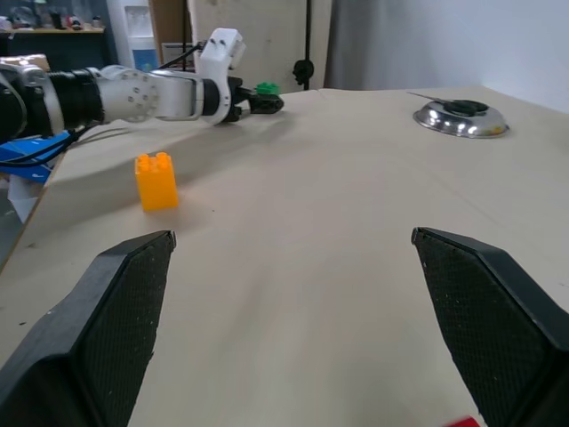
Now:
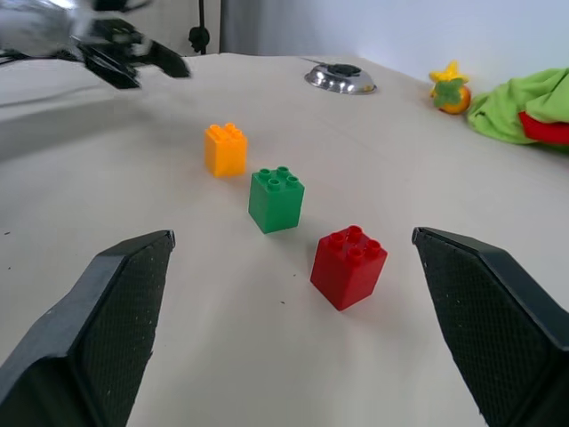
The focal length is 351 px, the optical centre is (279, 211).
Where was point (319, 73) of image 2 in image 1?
[432, 111]
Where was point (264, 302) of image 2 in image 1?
out of view
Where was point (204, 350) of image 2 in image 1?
out of view
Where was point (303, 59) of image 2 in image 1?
[413, 94]
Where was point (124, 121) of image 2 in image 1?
[197, 170]
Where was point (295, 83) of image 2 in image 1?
[401, 123]
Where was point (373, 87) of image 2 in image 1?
[505, 129]
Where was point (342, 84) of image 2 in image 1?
[461, 126]
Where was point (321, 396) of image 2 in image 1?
out of view
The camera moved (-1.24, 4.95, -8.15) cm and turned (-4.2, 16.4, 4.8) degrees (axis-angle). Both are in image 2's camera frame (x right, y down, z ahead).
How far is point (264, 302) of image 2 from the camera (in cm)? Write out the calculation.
In image 1: out of view, so can't triangulate
Estimated depth ≈ 22.8 cm
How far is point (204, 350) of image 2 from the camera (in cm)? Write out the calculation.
In image 1: out of view, so can't triangulate
Estimated depth ≈ 19.6 cm
